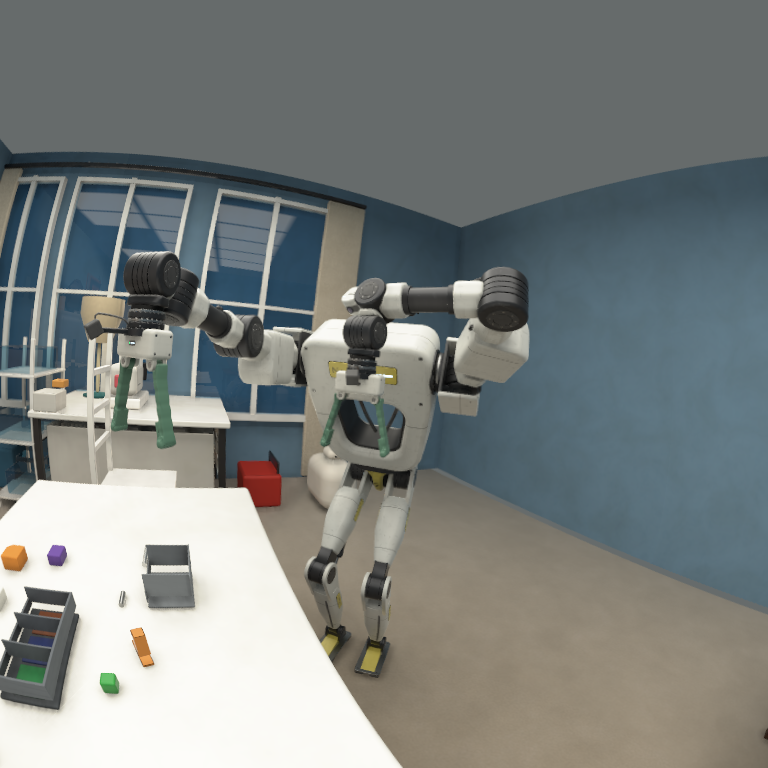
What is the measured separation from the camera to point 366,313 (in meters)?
0.77

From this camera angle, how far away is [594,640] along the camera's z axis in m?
1.32

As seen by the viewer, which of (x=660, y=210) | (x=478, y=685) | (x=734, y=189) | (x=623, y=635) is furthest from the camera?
(x=660, y=210)

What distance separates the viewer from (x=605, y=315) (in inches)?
100.92

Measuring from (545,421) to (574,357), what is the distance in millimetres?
634

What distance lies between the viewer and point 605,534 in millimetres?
2399

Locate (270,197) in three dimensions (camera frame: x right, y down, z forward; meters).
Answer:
(-1.054, -1.732, 3.004)

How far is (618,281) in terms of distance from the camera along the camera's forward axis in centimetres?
244.3

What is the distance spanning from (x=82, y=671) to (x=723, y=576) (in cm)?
310.9

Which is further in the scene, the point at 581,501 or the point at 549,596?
the point at 581,501

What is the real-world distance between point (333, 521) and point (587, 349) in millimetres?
2498

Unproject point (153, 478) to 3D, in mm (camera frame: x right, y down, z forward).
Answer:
(-1246, 511, 1674)

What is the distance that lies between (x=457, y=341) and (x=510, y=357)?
18.9 centimetres

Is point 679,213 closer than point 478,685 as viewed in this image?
No

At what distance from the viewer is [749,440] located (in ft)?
4.89

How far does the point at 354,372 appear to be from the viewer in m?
0.69

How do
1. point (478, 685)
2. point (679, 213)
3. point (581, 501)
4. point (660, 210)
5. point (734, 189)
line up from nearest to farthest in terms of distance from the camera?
1. point (478, 685)
2. point (734, 189)
3. point (679, 213)
4. point (660, 210)
5. point (581, 501)

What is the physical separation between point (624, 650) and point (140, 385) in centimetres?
341.6

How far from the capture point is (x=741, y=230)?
1482 millimetres

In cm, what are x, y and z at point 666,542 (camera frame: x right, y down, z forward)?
(203.6, 114.2, 192.6)

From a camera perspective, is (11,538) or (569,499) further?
(569,499)

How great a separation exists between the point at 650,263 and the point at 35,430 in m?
4.41

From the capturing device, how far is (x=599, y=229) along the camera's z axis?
8.419 feet
